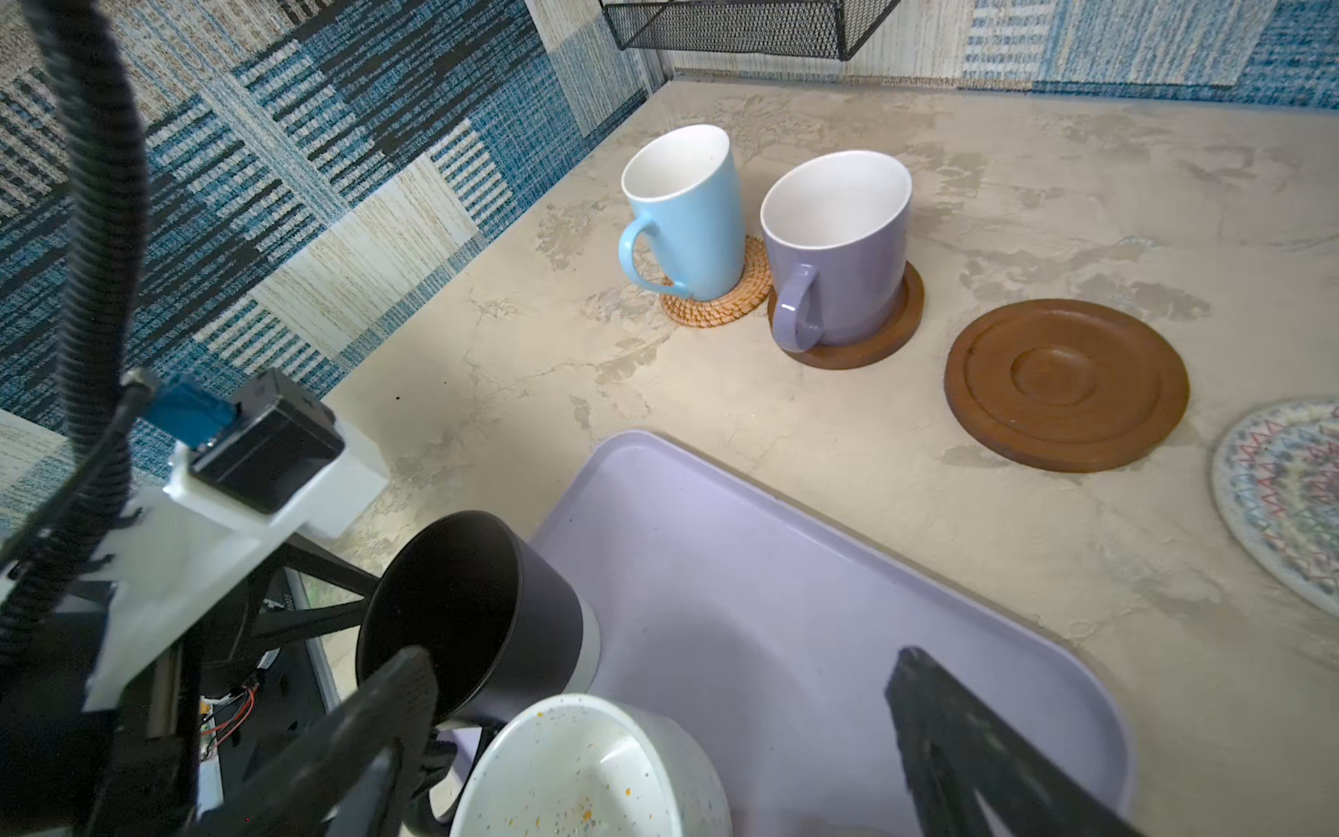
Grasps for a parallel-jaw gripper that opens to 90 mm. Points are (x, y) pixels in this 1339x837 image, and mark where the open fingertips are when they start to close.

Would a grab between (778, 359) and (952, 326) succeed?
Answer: No

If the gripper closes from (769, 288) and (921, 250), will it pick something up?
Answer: Yes

